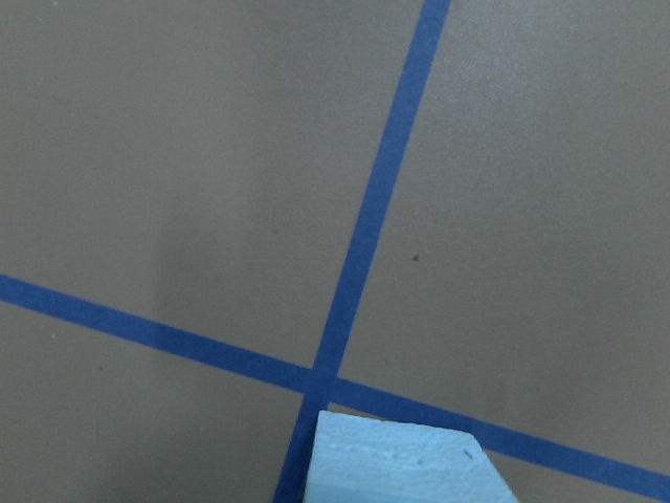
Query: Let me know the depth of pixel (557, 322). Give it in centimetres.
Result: 18.4 centimeters
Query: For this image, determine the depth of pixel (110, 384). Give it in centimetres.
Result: 18.8 centimeters
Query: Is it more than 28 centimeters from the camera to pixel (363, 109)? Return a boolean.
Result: false
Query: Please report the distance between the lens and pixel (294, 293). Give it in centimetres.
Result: 18.7 centimeters
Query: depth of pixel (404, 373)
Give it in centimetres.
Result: 18.6 centimeters
